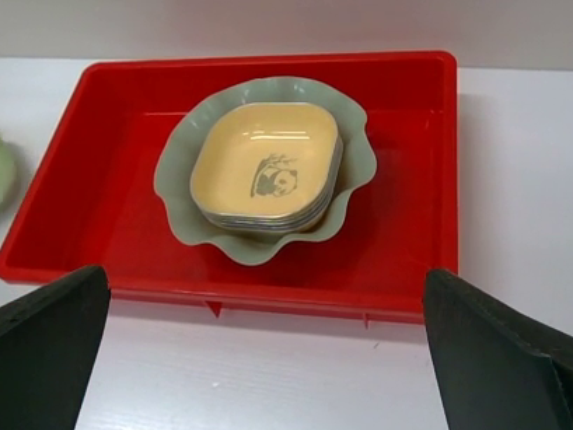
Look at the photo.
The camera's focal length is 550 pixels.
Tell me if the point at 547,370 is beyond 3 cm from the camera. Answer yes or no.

Yes

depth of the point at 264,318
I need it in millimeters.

533 mm, roughly.

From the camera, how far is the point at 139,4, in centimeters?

Roughly 67.7 cm.

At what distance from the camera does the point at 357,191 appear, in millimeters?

I'd say 586 mm.

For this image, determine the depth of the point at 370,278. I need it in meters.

The depth is 0.532 m.

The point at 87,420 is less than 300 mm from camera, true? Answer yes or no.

No

